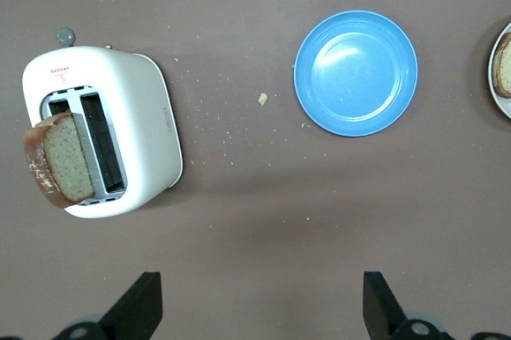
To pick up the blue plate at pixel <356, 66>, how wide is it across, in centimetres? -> ~19.8 centimetres
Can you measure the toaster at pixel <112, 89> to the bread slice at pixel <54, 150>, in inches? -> ~3.8 inches
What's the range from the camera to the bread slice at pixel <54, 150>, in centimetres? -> ~38.2 centimetres
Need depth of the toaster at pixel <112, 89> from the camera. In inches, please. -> ~16.6 inches
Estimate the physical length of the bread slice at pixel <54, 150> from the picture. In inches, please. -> ~4.0 inches
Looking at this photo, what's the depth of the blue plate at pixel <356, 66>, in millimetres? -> ~562 millimetres
